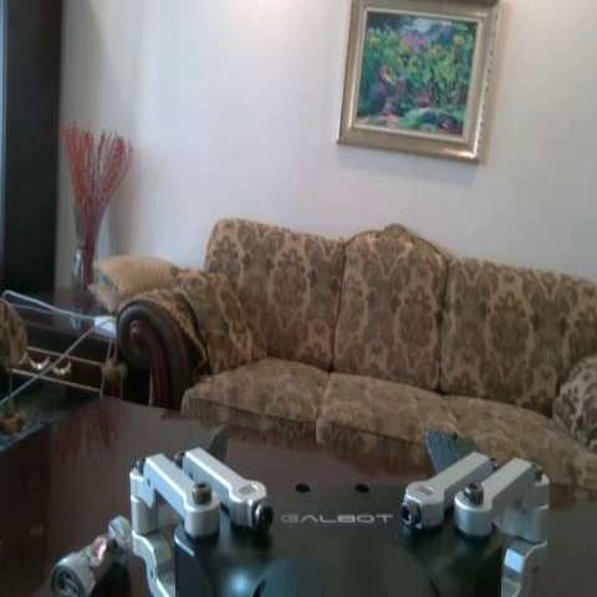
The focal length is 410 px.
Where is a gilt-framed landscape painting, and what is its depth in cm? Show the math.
Pixel: (418, 65)
Endpoints: (347, 66), (488, 81)
Apparent size = sqrt((488 - 347)^2 + (81 - 66)^2) = 142 px
Real size ≈ 79.2 cm
Distance from the camera = focal length * real size / apparent size = 410 * 79.2 / 142 = 228.7 cm
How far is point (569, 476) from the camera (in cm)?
140.4
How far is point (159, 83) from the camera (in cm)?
253.7
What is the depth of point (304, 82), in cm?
241.3
